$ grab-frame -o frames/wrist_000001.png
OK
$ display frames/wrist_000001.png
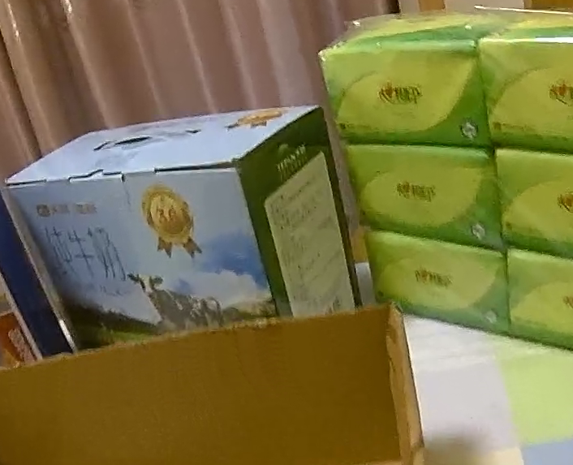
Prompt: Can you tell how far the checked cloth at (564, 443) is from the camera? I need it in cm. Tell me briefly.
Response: Looks like 37.5 centimeters.

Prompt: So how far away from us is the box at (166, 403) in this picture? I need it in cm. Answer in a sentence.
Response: The camera is 37.9 centimeters from the box at (166, 403).

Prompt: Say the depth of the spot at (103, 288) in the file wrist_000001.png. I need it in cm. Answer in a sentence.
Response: The camera is 53.2 centimeters from the spot at (103, 288) in the file wrist_000001.png.

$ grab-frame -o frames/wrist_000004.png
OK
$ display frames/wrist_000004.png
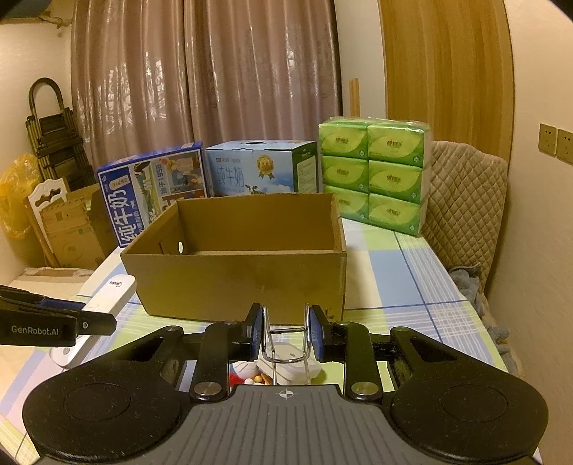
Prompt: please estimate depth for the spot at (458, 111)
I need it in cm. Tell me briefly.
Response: Maybe 57.2 centimeters.

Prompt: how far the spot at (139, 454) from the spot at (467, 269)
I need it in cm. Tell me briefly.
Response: Estimated: 98.7 centimeters.

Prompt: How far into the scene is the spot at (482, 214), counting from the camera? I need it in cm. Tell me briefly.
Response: Roughly 71.3 centimeters.

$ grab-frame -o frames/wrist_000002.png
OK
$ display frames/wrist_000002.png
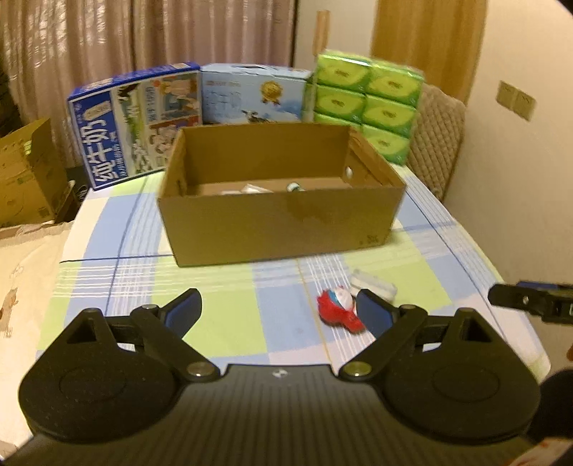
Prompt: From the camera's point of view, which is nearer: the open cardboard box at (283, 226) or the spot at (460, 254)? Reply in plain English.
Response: The open cardboard box at (283, 226), by the look of it.

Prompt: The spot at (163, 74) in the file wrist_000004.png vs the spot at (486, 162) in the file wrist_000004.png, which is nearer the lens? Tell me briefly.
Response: The spot at (486, 162) in the file wrist_000004.png, it seems.

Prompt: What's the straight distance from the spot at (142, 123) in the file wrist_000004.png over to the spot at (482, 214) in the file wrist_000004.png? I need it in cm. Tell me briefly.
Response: roughly 186.8 centimeters

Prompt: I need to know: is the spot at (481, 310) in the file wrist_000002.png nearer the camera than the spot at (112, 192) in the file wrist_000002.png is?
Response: yep

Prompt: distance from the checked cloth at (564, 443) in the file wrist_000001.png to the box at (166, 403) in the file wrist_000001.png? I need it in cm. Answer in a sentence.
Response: That's roughly 27.7 centimeters.

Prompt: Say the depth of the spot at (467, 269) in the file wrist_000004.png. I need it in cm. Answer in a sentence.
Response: That's 77.0 centimeters.

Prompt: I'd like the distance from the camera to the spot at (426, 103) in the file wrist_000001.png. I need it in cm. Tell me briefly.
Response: Close to 44.0 centimeters.

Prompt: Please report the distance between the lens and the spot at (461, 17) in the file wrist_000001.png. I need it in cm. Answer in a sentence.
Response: Its depth is about 42.8 centimeters.

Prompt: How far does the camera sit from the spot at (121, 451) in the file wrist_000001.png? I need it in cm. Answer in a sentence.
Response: Its depth is about 40.2 centimeters.

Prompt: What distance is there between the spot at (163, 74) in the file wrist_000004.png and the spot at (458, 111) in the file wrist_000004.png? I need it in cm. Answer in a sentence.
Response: The distance is about 158.6 centimeters.

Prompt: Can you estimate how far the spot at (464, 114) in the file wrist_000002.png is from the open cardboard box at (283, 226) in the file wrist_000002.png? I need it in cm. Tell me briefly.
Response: About 90.7 centimeters.

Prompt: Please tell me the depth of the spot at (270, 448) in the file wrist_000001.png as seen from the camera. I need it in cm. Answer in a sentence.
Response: The spot at (270, 448) in the file wrist_000001.png sits about 39.2 centimeters away.

